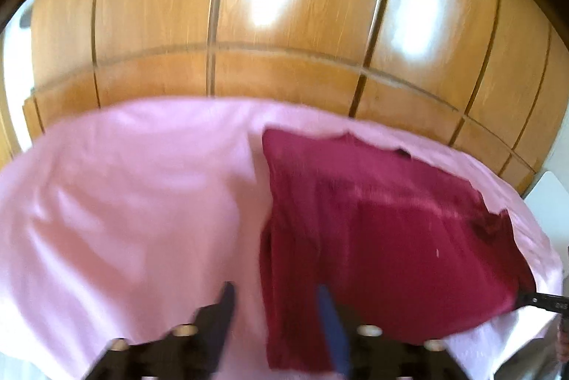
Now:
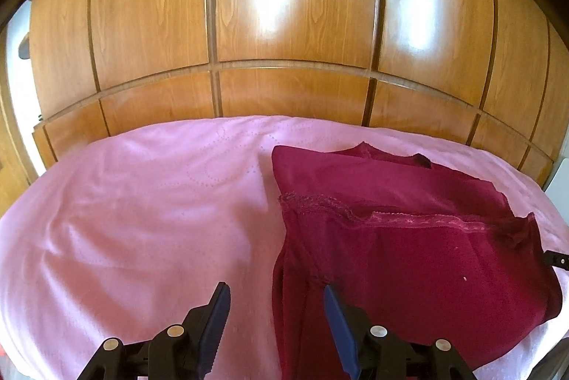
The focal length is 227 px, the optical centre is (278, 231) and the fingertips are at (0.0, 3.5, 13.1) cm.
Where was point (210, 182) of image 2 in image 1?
[201, 155]
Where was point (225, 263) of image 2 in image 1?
[214, 227]
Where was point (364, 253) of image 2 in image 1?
[347, 223]
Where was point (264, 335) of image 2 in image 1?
[251, 292]
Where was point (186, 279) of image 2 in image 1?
[177, 241]
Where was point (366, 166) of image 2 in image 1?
[349, 152]
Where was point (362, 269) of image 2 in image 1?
[345, 236]
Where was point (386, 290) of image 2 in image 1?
[367, 257]
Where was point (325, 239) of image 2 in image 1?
[313, 206]
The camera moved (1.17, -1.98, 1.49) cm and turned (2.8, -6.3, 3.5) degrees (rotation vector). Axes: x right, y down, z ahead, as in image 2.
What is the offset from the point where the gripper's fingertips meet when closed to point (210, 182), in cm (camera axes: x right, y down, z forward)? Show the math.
In image 1: (201, 155)
Lens distortion: too large to triangulate
Estimated depth ≈ 29.0 cm
Right of the camera ≈ -9.2 cm
Down from the camera ≈ -6.6 cm
Offset = (right, down, depth) - fingertips = (-9.2, -6.6, 29.0) - (0.0, 3.5, 13.1) = (-9.2, -10.1, 15.9) cm
Between the fingers? no
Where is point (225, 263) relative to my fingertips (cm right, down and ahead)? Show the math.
In image 1: (214, 227)
Lens distortion: small
Without the rotation = (214, 227) rotated by (-2.8, 6.3, -3.5) degrees = (240, 241)
Disparity in y = 241 - 263 = -22 px
Pixels from centre = 241 - 231 = 10 px
Depth = (focal length * move down - pixels from centre * move ahead) / disparity = (227 * (-1.98) - 10 * 1.49) / (-22) = (-449.46 - 14.9) / (-22) = -464.36 / (-22) = 21.1 cm
Right of the camera ≈ -5.1 cm
Down from the camera ≈ 3.1 cm
Offset = (right, down, depth) - fingertips = (-5.1, 3.1, 21.1) - (0.0, 3.5, 13.1) = (-5.1, -0.4, 8.0) cm
Between the fingers? no
